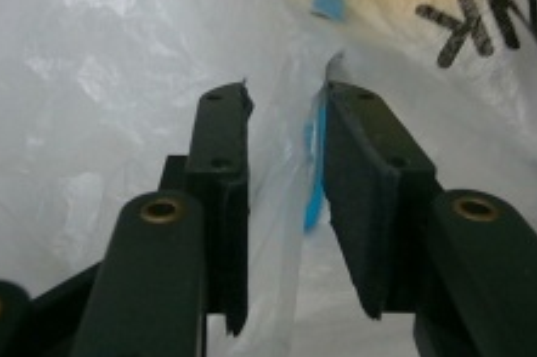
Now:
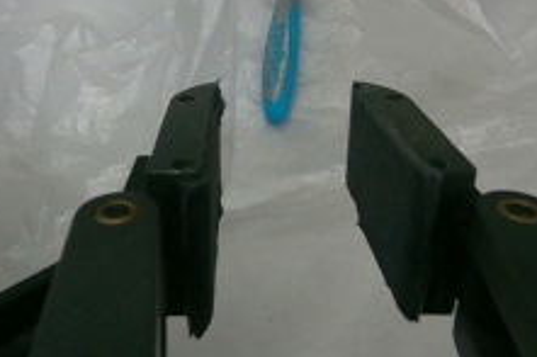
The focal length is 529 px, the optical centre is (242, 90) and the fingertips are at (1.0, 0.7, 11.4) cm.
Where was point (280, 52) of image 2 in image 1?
[309, 155]
